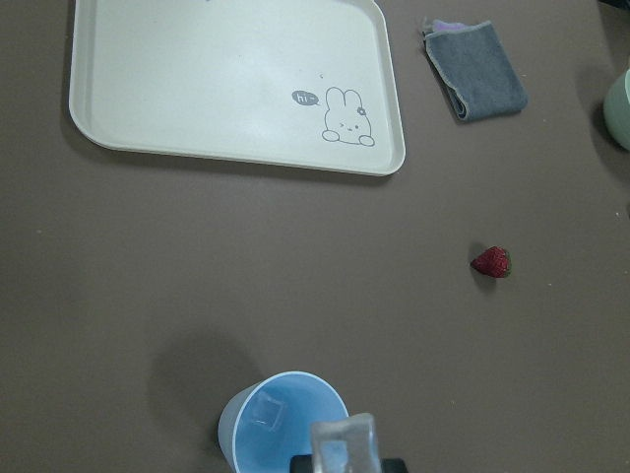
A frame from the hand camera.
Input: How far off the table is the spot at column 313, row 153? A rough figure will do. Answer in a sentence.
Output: The spot at column 313, row 153 is 0 cm above the table.
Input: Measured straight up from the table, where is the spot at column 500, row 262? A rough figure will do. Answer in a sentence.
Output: The spot at column 500, row 262 is 3 cm above the table.
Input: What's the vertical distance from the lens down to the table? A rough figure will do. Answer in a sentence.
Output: The camera is 36 cm above the table.
